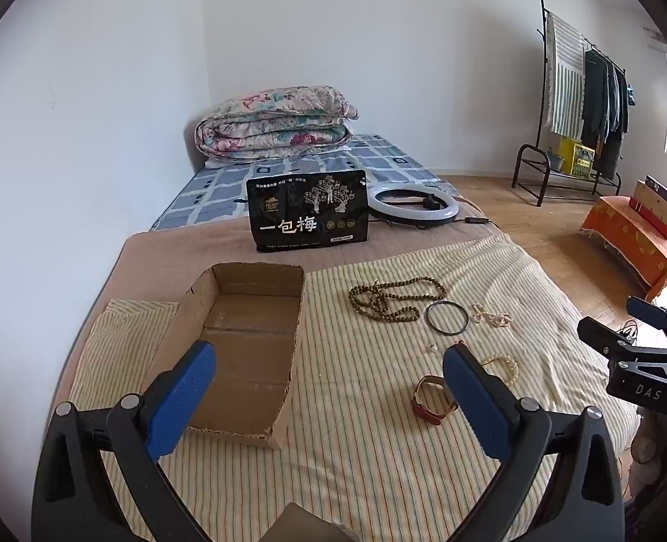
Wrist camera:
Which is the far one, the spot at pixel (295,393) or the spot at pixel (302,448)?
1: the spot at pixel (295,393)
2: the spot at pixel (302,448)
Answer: 1: the spot at pixel (295,393)
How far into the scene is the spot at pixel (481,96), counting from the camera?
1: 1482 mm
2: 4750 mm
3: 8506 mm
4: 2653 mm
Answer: 1: 1482 mm
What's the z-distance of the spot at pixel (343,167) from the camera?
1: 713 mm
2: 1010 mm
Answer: 2: 1010 mm
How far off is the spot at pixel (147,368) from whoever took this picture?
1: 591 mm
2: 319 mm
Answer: 2: 319 mm
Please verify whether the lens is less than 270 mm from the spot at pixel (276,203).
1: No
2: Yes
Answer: 1: No
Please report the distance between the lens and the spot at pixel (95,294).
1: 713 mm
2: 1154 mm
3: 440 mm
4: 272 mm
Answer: 3: 440 mm
